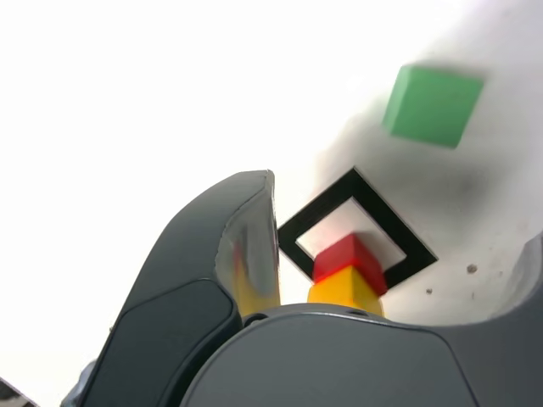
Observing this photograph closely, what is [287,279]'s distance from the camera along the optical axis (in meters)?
0.304

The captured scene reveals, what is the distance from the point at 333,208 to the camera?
26.8 cm

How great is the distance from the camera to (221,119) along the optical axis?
25.6 centimetres

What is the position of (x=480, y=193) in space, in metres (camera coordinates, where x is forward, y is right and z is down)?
(0.241, 0.155, -0.007)

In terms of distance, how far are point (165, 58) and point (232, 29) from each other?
5.7cm

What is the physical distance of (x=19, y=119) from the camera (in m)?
0.291

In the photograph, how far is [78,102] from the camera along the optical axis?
0.898 feet

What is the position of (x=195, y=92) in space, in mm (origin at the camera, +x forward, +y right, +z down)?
(252, -56, -85)

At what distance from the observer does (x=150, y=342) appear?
6.3cm

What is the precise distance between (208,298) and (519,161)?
0.816ft

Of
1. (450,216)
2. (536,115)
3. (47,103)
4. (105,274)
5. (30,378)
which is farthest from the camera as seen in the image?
(30,378)

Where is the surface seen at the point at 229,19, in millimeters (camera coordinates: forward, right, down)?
(227, -27, -127)

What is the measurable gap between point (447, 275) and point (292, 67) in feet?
0.678

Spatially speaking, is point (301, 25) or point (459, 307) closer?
point (301, 25)

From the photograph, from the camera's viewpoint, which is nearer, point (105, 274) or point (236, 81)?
point (236, 81)

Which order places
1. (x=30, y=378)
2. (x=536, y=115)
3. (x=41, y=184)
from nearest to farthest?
(x=536, y=115) → (x=41, y=184) → (x=30, y=378)

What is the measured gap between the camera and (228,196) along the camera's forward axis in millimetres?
101

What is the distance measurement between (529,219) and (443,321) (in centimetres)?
11.2

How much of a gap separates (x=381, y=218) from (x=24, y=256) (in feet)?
1.226

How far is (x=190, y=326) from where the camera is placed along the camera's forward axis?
0.065 m

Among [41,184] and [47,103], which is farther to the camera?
[41,184]

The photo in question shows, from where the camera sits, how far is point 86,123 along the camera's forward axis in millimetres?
280

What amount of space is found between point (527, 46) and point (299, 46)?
13.9 centimetres
